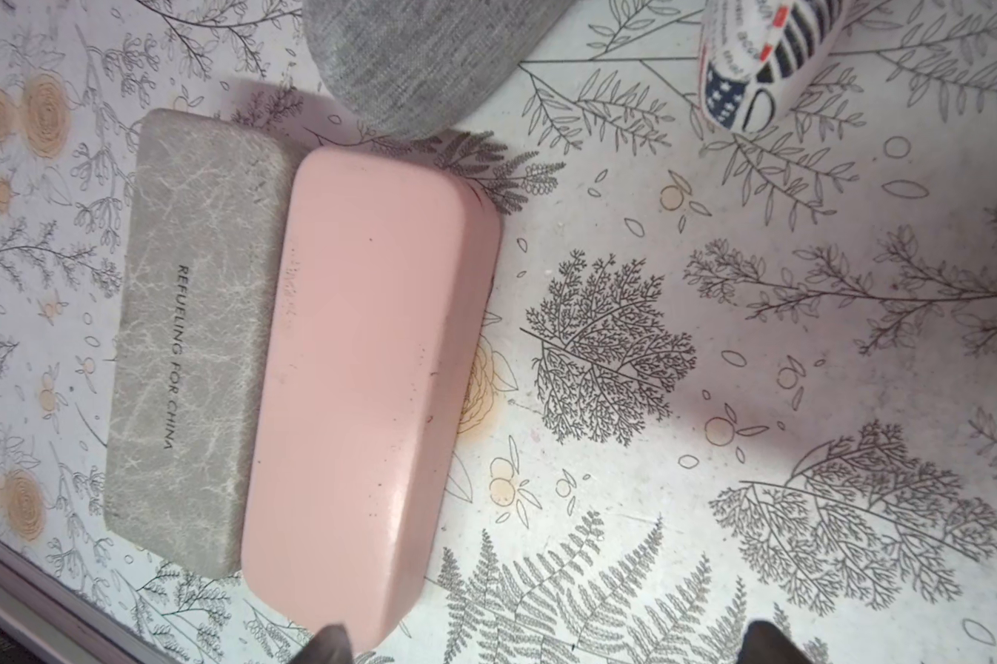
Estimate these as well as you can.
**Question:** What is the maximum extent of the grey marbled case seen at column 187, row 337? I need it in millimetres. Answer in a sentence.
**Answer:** A ruler laid along the grey marbled case seen at column 187, row 337 would read about 168 mm.

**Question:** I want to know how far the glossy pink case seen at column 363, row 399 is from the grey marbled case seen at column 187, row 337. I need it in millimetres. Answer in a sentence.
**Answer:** The 3D distance between the glossy pink case seen at column 363, row 399 and the grey marbled case seen at column 187, row 337 comes to 86 mm.

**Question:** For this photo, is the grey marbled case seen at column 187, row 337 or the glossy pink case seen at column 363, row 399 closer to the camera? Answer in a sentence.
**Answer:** Between the grey marbled case seen at column 187, row 337 and the glossy pink case seen at column 363, row 399, the one more in the foreground is the glossy pink case.

